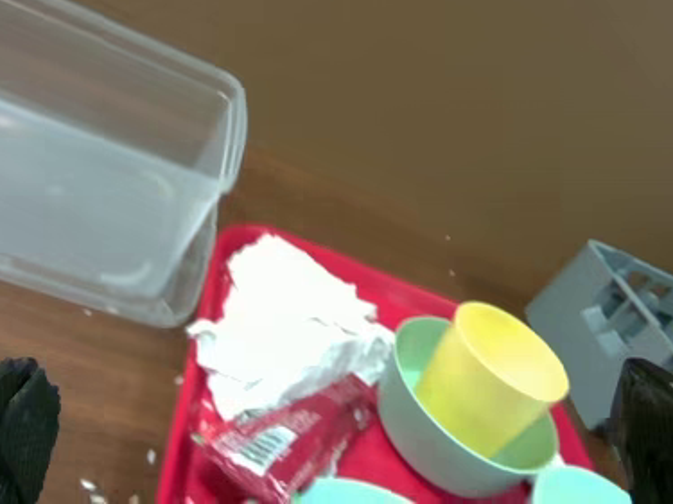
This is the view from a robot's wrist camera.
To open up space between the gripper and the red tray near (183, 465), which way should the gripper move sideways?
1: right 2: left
1
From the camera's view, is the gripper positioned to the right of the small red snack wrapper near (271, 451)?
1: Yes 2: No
1
